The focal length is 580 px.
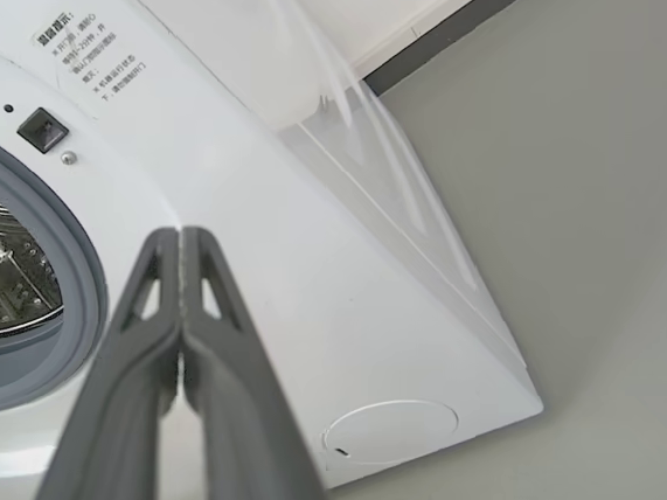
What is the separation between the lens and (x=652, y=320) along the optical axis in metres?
0.578

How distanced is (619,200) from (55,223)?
0.555m

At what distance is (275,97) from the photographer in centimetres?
35.5

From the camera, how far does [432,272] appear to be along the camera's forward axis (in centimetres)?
46.7

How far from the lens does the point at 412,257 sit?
436mm

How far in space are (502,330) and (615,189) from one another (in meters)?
0.195

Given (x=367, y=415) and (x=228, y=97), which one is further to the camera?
(x=367, y=415)

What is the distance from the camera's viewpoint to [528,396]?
53.4 cm

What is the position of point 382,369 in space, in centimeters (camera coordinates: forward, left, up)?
(47.1, -3.4, -9.1)

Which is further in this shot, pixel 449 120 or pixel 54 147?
pixel 449 120

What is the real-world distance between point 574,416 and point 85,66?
1.633 ft

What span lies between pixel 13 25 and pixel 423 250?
34.6 centimetres

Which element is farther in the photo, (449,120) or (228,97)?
(449,120)

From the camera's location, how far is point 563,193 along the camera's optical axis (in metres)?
0.700

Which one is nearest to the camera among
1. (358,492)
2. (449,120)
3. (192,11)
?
(192,11)

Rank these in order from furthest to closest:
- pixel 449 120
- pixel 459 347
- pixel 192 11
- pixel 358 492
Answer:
pixel 449 120 > pixel 358 492 > pixel 459 347 > pixel 192 11

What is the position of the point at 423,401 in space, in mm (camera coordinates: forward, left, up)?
(512, -69, -122)

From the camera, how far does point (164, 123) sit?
28.5 centimetres

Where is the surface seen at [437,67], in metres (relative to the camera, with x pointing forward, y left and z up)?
(0.954, -0.156, 0.286)

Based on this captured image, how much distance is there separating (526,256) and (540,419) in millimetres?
179

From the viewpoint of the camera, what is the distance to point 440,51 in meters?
0.964

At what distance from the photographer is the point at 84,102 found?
10.51 inches

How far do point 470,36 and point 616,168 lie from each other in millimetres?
368
